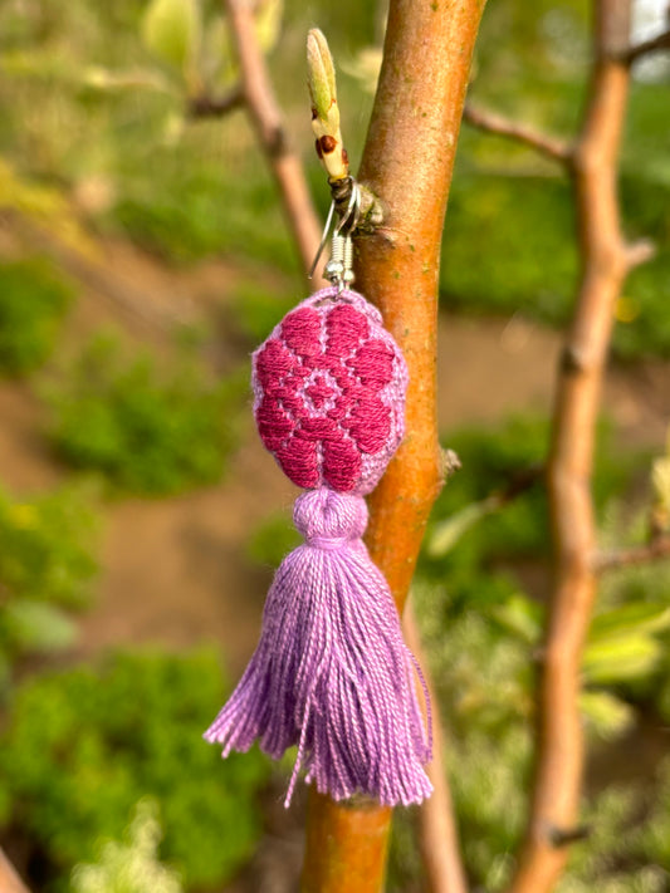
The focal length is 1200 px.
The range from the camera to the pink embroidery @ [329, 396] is 14.6 centimeters.
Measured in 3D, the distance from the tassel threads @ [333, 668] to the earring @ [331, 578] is 1.1 centimeters.
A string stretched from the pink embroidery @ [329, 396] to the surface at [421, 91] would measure 3.8 centimeters.
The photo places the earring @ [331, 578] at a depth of 14.8 centimeters.
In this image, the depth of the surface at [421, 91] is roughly 14.1 centimeters.
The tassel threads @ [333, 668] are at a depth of 14.9 centimeters.
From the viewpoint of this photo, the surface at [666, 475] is 19.5 centimeters away.
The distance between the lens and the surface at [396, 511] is 15.2 centimeters.
